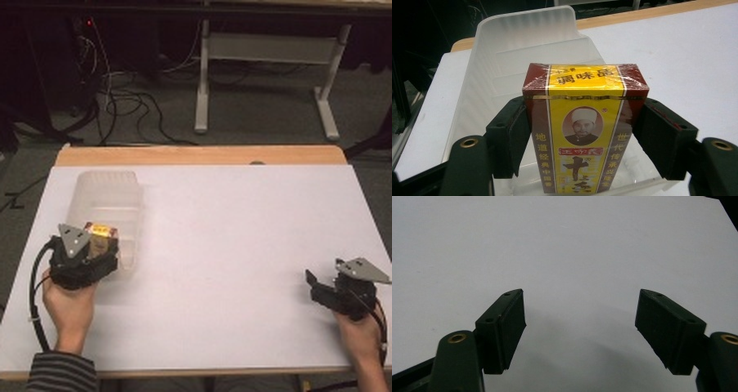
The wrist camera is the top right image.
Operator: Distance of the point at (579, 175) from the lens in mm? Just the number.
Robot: 124
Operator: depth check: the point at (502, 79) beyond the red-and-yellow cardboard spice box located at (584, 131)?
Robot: Yes
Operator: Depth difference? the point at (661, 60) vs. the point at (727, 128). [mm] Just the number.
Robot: 90
